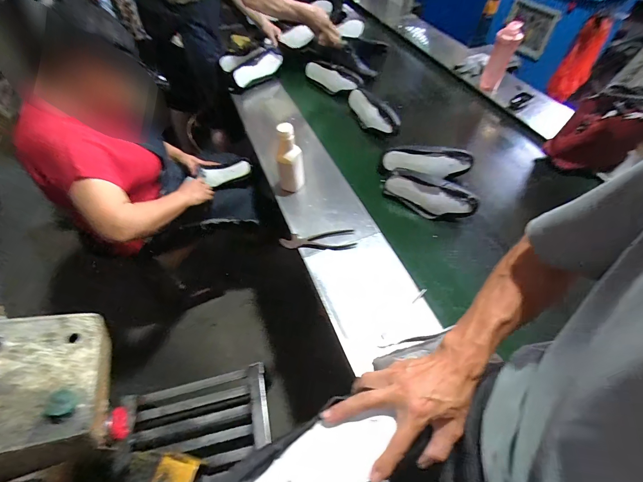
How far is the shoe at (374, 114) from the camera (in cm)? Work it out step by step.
Edges: (347, 98), (398, 130)
True span parallel to the image plane ≈ 22.6 cm
Span in pixels = √((398 − 347)² + (130 − 98)²) = 60 px
Focal length ≈ 310 px
Depth = focal length × true span ÷ span in pixels = 310 × 22.6 ÷ 60 = 116.8 cm
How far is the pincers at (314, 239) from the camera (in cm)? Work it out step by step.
Edges: (278, 240), (353, 233)
True span parallel to the image plane ≈ 19.8 cm
Span in pixels = √((353 − 278)² + (240 − 233)²) = 75 px
Depth = focal length × true span ÷ span in pixels = 310 × 19.8 ÷ 75 = 81.8 cm
